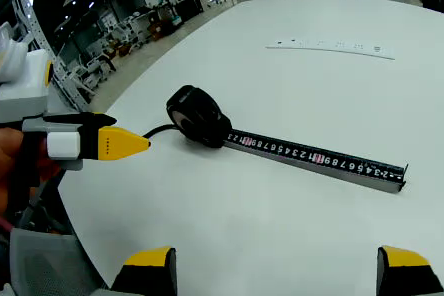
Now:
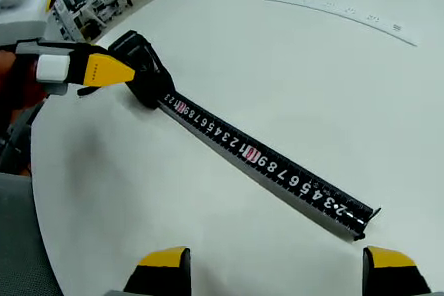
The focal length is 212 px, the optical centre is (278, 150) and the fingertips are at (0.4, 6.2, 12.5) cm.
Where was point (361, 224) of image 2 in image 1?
[400, 178]
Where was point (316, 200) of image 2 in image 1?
[368, 172]
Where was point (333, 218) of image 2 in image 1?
[382, 179]
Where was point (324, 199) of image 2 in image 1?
[373, 171]
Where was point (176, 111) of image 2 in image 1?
[244, 145]
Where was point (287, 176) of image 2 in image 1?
[346, 164]
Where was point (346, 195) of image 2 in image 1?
[386, 165]
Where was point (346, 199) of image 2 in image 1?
[386, 167]
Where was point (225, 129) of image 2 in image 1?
[293, 147]
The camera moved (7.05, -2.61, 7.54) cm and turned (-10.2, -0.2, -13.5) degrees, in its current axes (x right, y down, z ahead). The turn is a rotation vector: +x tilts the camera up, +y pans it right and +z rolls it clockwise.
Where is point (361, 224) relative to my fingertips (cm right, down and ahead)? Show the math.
Same point in image 1: (400, 178)
Lens distortion: large, but it mostly cancels out here
Corrected for the turn = (400, 178) rotated by (10.2, 0.2, 13.5) degrees = (393, 168)
Shift in y = 168 − 224 = -56 px
Pixels from centre = 168 − 150 = 18 px
Depth = (focal length × move down − pixels from centre × move ahead) / shift = (212 × (-2.61) − 18 × 7.54) / (-56) = (-553.32 − 135.72) / (-56) = -689.04 / (-56) = 12.3 cm
Right of the camera ≈ 5.3 cm
Down from the camera ≈ 4.7 cm
Offset = (right, down, depth) − fingertips = (5.3, 4.7, 12.3) − (0.4, 6.2, 12.5) = (4.9, -1.5, -0.2) cm
Between the fingers? maybe
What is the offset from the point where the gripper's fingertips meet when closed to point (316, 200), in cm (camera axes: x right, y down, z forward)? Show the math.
Same point in image 1: (368, 172)
Lens distortion: too large to triangulate
Depth by eye ≈ 14.5 cm
Right of the camera = (x − centre x) × depth / focal length = (316 − 278) × 14.5 / 212 = 2.6 cm
Down from the camera = (y − centre y) × depth / focal length = (200 − 150) × 14.5 / 212 = 3.4 cm
Offset = (right, down, depth) − fingertips = (2.6, 3.4, 14.5) − (0.4, 6.2, 12.5) = (2.2, -2.8, 2.0) cm
Between the fingers? no
